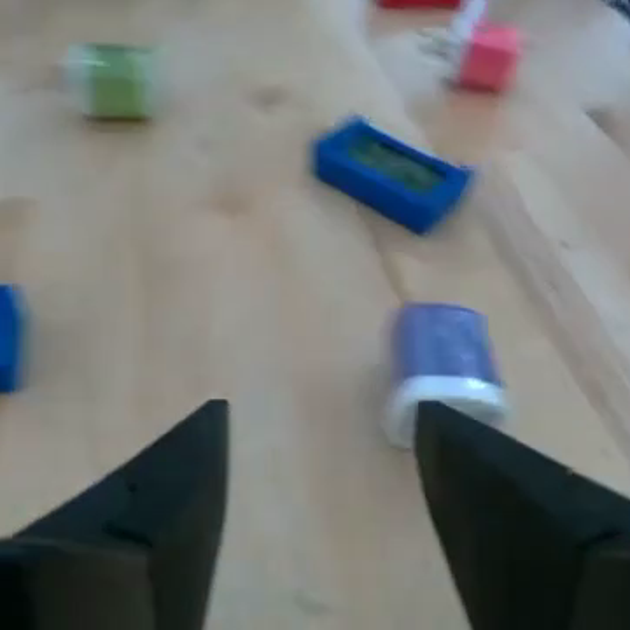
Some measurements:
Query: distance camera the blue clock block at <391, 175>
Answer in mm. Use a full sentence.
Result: From the viewpoint of this photo, the blue clock block at <391, 175> is 236 mm away.
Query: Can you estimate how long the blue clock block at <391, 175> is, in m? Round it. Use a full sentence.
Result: At full length, the blue clock block at <391, 175> measures close to 0.06 m.
